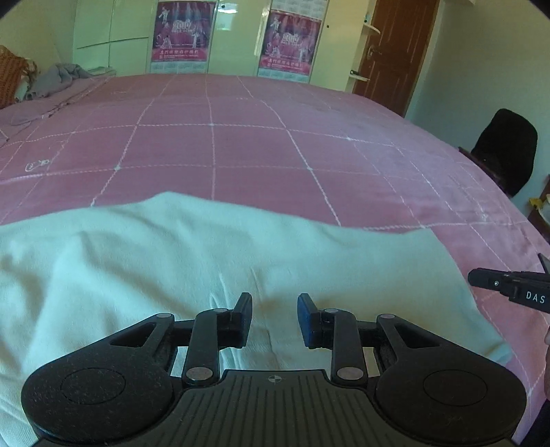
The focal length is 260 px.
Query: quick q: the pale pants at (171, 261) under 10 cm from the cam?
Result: no
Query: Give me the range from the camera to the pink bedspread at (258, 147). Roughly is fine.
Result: 42 cm
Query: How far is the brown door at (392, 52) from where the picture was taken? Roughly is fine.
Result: 199 cm
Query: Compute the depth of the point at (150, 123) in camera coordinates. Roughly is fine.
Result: 43 cm
